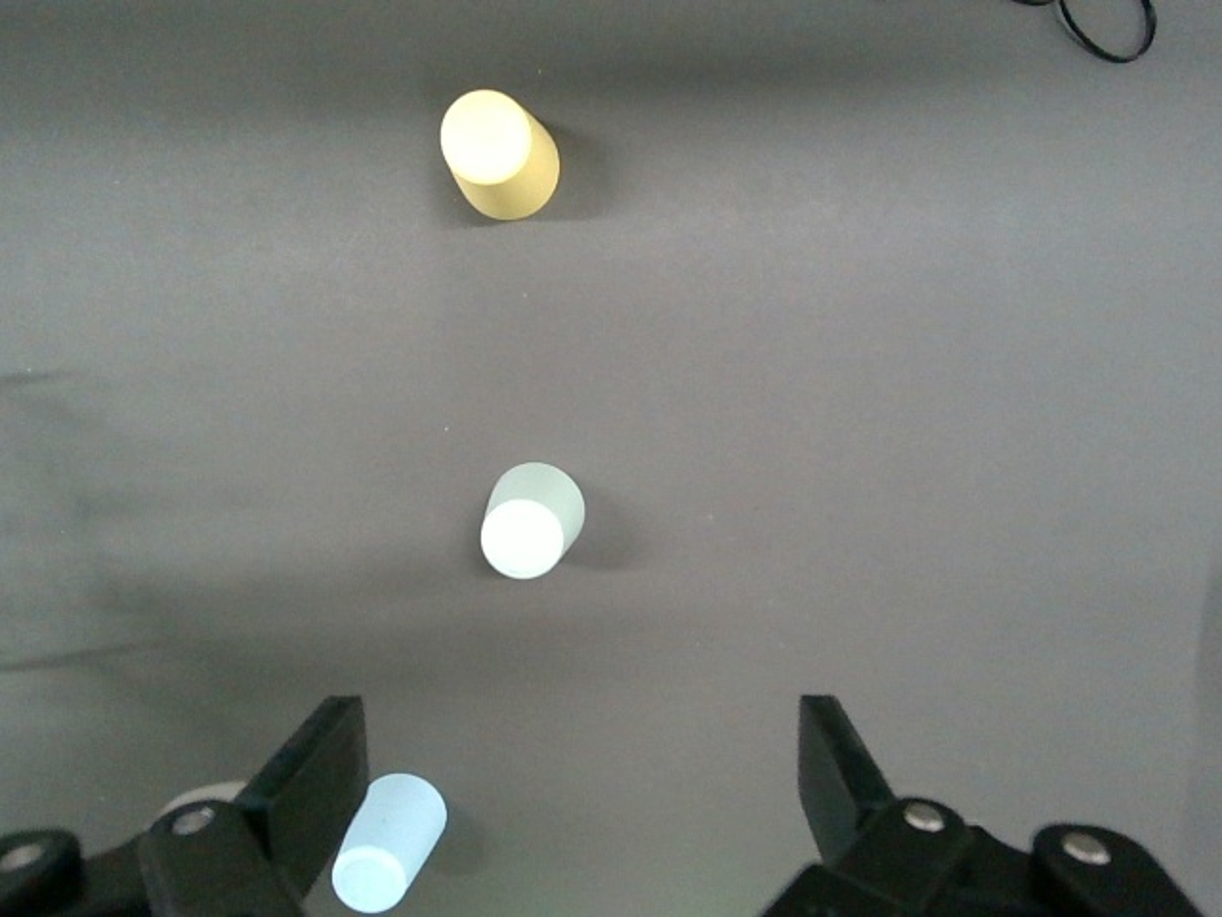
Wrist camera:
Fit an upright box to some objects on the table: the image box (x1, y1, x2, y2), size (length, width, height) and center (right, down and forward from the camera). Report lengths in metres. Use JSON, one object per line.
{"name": "yellow cylinder", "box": [439, 90, 559, 220], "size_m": [0.068, 0.065, 0.087], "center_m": [-0.070, -0.201, 0.501]}
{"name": "white round object", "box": [481, 462, 584, 579], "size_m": [0.064, 0.062, 0.087], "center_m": [-0.053, 0.041, 0.543]}

